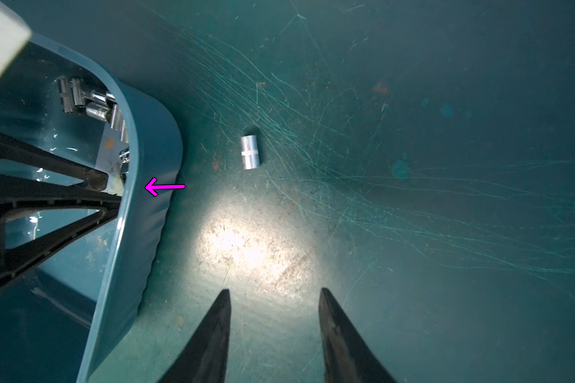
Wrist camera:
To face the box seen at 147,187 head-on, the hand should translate 7.7 centimetres to the left and 2.7 centimetres up.
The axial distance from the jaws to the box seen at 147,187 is 5.9 centimetres.
